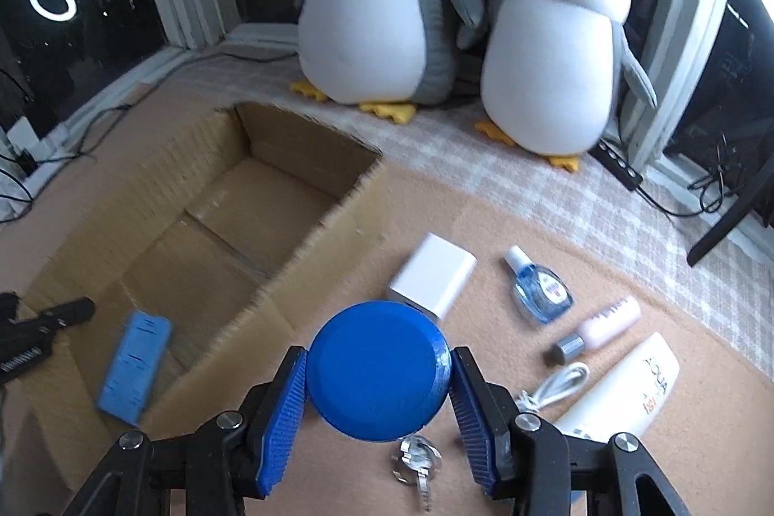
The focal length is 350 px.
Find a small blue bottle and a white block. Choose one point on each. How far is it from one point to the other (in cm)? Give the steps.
Small blue bottle: pixel (539, 288), depth ≈ 19.9 cm
White block: pixel (432, 283), depth ≈ 19.7 cm
Difference in the image plane ≈ 6.9 cm
Depth difference = 19.9 − 19.7 = 0.2 cm
Straight-line distance = √(difference in the image plane² + depth difference²) = √(6.9² + 0.2²) = 6.9 cm
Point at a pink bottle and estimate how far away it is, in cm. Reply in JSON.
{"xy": [600, 328], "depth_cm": 18.0}
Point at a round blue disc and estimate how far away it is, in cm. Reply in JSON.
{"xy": [376, 370], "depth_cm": 10.1}
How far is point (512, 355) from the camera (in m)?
0.19
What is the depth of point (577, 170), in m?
0.28
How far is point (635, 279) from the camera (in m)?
0.21
